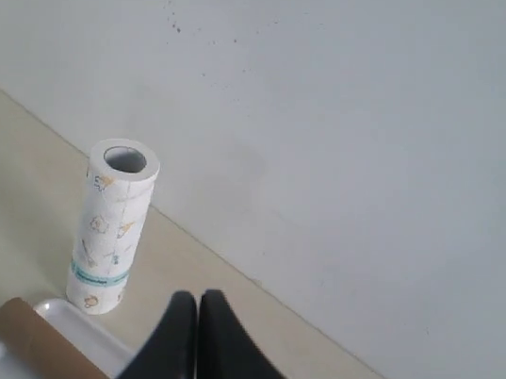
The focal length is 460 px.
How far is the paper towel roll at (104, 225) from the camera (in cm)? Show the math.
Real size ≈ 7.5 cm
Opposite edges: (80, 221), (141, 232)
Apparent size = √((141 - 80)² + (232 - 221)²) = 62 px
Distance from the camera = focal length × real size / apparent size = 460 × 7.5 / 62 = 55.6 cm
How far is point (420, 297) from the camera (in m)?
0.633
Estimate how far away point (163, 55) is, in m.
0.700
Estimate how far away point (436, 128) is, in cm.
53.0
